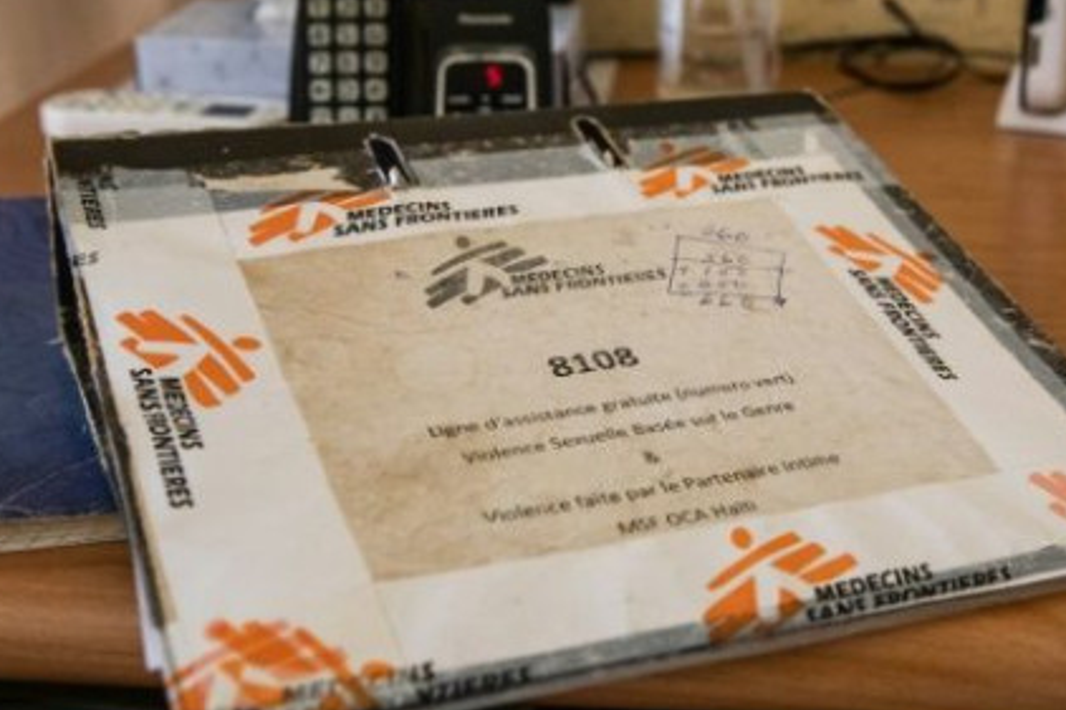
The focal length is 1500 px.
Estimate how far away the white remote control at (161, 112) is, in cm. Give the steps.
Opposite edges: (39, 116), (282, 104)
Physical size parallel to the image plane ≈ 12.8 cm
Size in pixels = √((282 - 39)² + (116 - 104)²) = 243 px
Depth = focal length × physical size / size in pixels = 1500 × 12.8 / 243 = 79.0 cm
